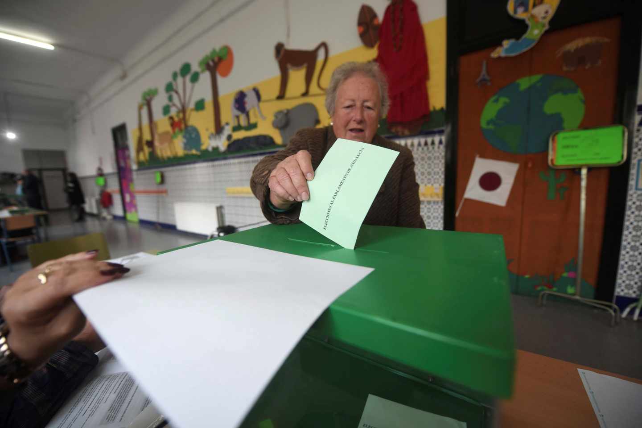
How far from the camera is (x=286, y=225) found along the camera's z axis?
2.21 ft

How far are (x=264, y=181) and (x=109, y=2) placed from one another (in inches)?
195

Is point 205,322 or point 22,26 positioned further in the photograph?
point 22,26

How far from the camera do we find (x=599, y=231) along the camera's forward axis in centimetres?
170

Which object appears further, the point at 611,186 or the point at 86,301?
the point at 611,186

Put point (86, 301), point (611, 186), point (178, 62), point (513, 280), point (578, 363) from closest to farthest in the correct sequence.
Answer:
1. point (86, 301)
2. point (578, 363)
3. point (611, 186)
4. point (513, 280)
5. point (178, 62)

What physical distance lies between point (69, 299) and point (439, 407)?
1.74 ft

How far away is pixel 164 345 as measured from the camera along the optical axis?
0.21m

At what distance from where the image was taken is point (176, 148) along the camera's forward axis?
4.40 m

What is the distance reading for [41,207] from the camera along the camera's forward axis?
6555 millimetres

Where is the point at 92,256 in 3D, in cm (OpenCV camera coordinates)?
(-35, 6, 39)

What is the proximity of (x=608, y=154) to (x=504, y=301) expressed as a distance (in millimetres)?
2085

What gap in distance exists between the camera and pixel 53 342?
0.34 m

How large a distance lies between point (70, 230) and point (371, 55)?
24.6 feet

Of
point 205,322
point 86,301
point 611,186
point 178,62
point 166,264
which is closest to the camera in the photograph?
point 205,322

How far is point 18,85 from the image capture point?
637cm

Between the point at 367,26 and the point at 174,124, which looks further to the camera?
the point at 174,124

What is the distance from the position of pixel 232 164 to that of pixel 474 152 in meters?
2.92

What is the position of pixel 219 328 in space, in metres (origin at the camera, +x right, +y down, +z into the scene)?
(-0.09, 0.10, 0.23)

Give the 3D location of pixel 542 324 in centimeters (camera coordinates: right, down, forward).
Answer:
(141, 71, 163)

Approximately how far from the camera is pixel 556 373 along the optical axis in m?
0.51

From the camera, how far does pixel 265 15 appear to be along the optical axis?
114 inches

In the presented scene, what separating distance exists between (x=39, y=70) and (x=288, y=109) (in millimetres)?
6900
